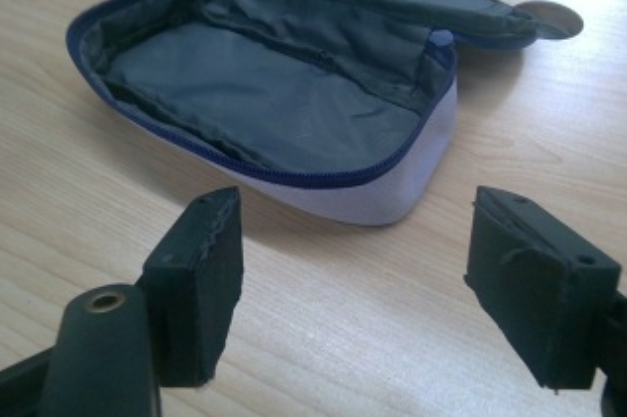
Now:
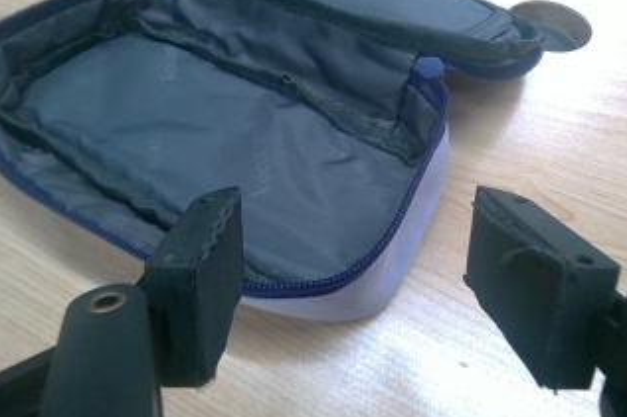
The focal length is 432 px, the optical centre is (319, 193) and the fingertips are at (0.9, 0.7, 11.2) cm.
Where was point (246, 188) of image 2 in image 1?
[291, 133]
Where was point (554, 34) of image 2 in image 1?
[551, 29]
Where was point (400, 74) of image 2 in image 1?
[418, 45]
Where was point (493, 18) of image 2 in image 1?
[496, 7]
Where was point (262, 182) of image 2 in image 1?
[304, 128]
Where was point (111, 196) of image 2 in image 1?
[188, 129]
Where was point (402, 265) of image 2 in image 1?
[418, 183]
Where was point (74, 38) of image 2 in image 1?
[151, 22]
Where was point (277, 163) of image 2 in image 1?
[317, 115]
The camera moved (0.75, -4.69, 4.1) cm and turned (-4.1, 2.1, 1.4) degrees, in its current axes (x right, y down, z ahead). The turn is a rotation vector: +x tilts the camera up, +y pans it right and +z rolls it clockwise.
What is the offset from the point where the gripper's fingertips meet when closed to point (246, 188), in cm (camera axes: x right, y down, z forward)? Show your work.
Same point in image 1: (291, 133)
Lens distortion: small
Corrected for the turn = (291, 133) rotated by (4.1, -2.1, -1.4) degrees = (273, 102)
Shift in y = 102 - 188 = -86 px
Pixels from centre = 102 - 193 = -91 px
Depth = (focal length × move down - pixels from centre × move ahead) / shift = (432 × (-4.69) - (-91) × 4.1) / (-86) = (-2026.08 - (-373.1)) / (-86) = -1652.98 / (-86) = 19.2 cm
Right of the camera = (x - centre x) × depth / focal length = (246 - 319) × 19.2 / 432 = -3.2 cm
Down from the camera = (y - centre y) × depth / focal length = (188 - 193) × 19.2 / 432 = -0.2 cm
Offset = (right, down, depth) - fingertips = (-3.2, -0.2, 19.2) - (0.9, 0.7, 11.2) = (-4.1, -0.9, 8.0) cm
Between the fingers? no
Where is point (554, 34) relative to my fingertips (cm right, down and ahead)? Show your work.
Same point in image 1: (551, 29)
Lens distortion: small
Corrected for the turn = (551, 29) rotated by (4.1, -2.1, -1.4) degrees = (533, -9)
Shift in y = -9 - 34 = -43 px
Pixels from centre = -9 - 193 = -202 px
Depth = (focal length × move down - pixels from centre × move ahead) / shift = (432 × (-4.69) - (-202) × 4.1) / (-43) = (-2026.08 - (-828.2)) / (-43) = -1197.88 / (-43) = 27.9 cm
Right of the camera ≈ 15.4 cm
Down from the camera ≈ -10.4 cm
Offset = (right, down, depth) - fingertips = (15.4, -10.4, 27.9) - (0.9, 0.7, 11.2) = (14.5, -11.1, 16.7) cm
Between the fingers? no
